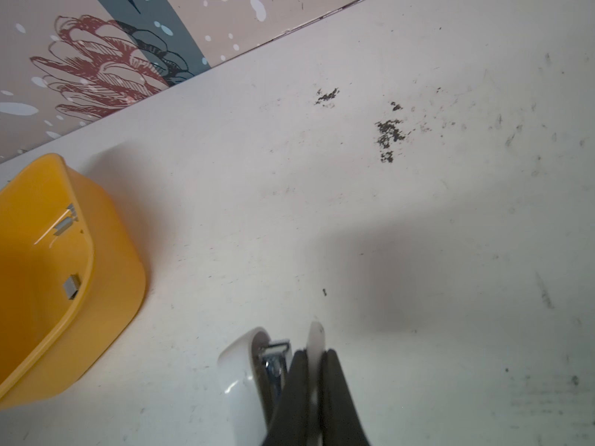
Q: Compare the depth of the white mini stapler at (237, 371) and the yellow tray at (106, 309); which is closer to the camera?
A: That would be the white mini stapler.
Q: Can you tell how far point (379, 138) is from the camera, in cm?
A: Maybe 23.5 centimetres.
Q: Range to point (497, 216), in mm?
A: 172 millimetres, roughly.
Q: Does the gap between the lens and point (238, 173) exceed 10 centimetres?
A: yes
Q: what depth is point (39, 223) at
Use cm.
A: I'd say 36.0 centimetres.
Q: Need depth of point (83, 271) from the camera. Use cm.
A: 31.5 centimetres or so.
